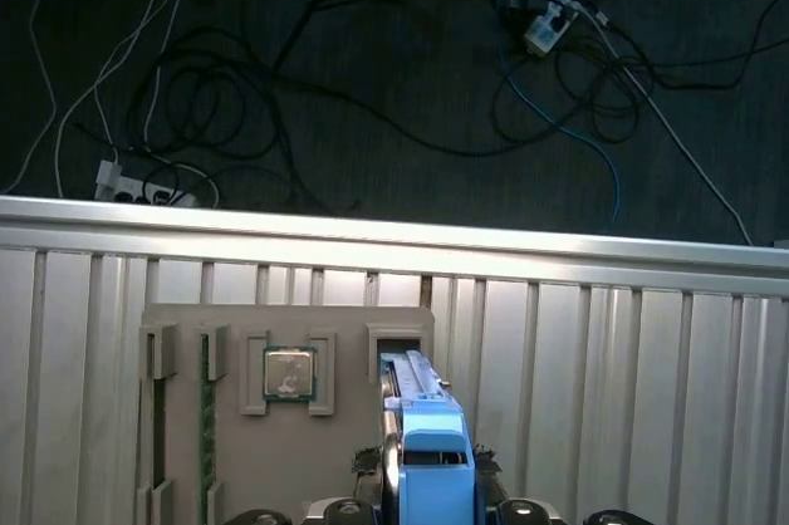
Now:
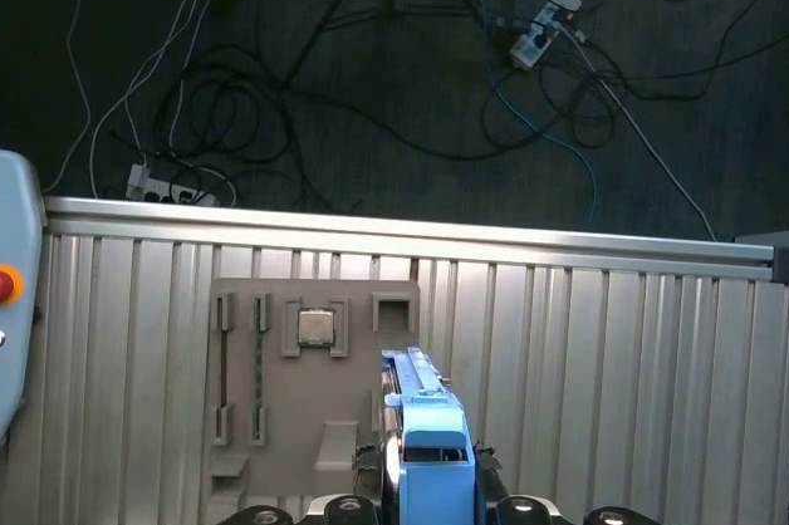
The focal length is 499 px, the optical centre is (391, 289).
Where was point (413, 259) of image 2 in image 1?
[424, 277]
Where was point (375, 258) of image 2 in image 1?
[371, 275]
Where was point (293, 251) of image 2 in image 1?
[258, 266]
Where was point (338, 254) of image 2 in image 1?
[321, 270]
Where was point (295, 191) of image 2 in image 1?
[285, 191]
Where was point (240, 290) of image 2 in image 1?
[184, 321]
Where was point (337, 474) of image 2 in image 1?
out of view
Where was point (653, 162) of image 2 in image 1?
[683, 159]
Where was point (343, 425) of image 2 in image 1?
hidden
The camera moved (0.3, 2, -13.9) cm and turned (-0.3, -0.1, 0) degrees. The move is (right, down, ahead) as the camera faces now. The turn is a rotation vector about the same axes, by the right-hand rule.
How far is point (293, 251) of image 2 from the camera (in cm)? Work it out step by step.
Same point in image 1: (258, 266)
Lens distortion: small
With the camera's turn undone = (258, 266) rotated by (0.3, 0.1, 0) degrees = (259, 263)
Parallax in x = 259 − 293 = -34 px
Pixels from centre = 259 − 391 = -132 px
Depth = (focal length × move right − pixels from centre × move ahead) ÷ parallax = (499 × 0.3 − (-132) × (-13.9)) ÷ (-34) = (149.7 − 1834.8) ÷ (-34) = -1685.1 ÷ (-34) = 49.6 cm
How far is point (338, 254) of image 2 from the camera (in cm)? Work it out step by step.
Same point in image 1: (321, 270)
Lens distortion: small
With the camera's turn undone = (321, 270) rotated by (0.3, 0.1, 0) degrees = (322, 267)
Parallax in x = 322 − 338 = -16 px
Pixels from centre = 322 − 391 = -69 px
Depth = (focal length × move right − pixels from centre × move ahead) ÷ parallax = (499 × 0.3 − (-69) × (-13.9)) ÷ (-16) = (149.7 − 959.1) ÷ (-16) = -809.4 ÷ (-16) = 50.6 cm
